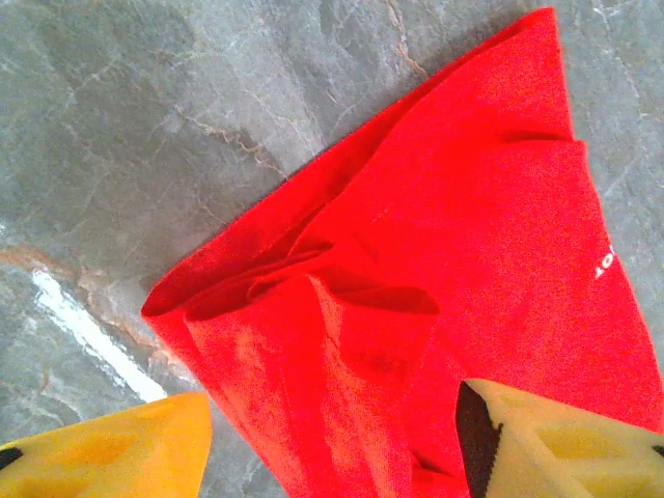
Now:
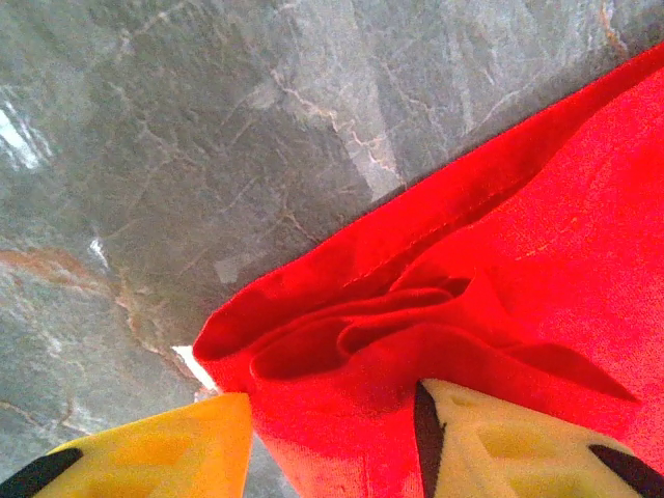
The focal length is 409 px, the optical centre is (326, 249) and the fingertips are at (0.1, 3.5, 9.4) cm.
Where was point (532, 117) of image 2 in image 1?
[369, 121]
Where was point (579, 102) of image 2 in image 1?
[399, 107]
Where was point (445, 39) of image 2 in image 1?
[294, 75]
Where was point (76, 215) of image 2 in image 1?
[42, 218]
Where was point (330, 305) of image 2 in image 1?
[244, 271]
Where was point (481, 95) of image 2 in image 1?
[329, 110]
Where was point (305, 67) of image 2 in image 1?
[198, 102]
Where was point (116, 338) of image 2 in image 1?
[80, 315]
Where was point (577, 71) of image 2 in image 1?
[394, 88]
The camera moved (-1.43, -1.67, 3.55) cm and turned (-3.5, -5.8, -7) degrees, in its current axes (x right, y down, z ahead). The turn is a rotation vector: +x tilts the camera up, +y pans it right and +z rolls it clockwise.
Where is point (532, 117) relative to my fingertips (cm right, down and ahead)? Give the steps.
Match in image 1: (369, 121)
Lens distortion: small
With the camera's turn undone = (369, 121) rotated by (3.5, 5.8, 7) degrees = (430, 100)
Disparity in x = 430 − 532 = -102 px
Pixels from centre = 430 − 326 = 104 px
Depth = (focal length × move right − pixels from centre × move ahead) / disparity = (409 × (-1.43) − 104 × 3.55) / (-102) = (-584.87 − 369.2) / (-102) = -954.07 / (-102) = 9.4 cm
Right of the camera = (x − centre x) × depth / focal length = (532 − 326) × 9.4 / 409 = 4.7 cm
Down from the camera = (y − centre y) × depth / focal length = (117 − 249) × 9.4 / 409 = -3.0 cm
Offset = (right, down, depth) − fingertips = (4.7, -3.0, 9.4) − (0.1, 3.5, 9.4) = (4.6, -6.5, 0.0) cm
If I closed now, would that point be between the fingertips? no
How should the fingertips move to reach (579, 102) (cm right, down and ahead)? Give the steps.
Match in image 1: (399, 107)
Lens distortion: small
With the camera's turn undone = (399, 107) rotated by (3.5, 5.8, 7) degrees = (464, 87)
Disparity in x = 464 − 579 = -115 px
Pixels from centre = 464 − 326 = 138 px
Depth = (focal length × move right − pixels from centre × move ahead) / disparity = (409 × (-1.43) − 138 × 3.55) / (-115) = (-584.87 − 489.9) / (-115) = -1074.77 / (-115) = 9.3 cm
Right of the camera = (x − centre x) × depth / focal length = (579 − 326) × 9.3 / 409 = 5.8 cm
Down from the camera = (y − centre y) × depth / focal length = (102 − 249) × 9.3 / 409 = -3.3 cm
Offset = (right, down, depth) − fingertips = (5.8, -3.3, 9.3) − (0.1, 3.5, 9.4) = (5.7, -6.8, -0.1) cm
If I closed now, would that point be between the fingertips? no
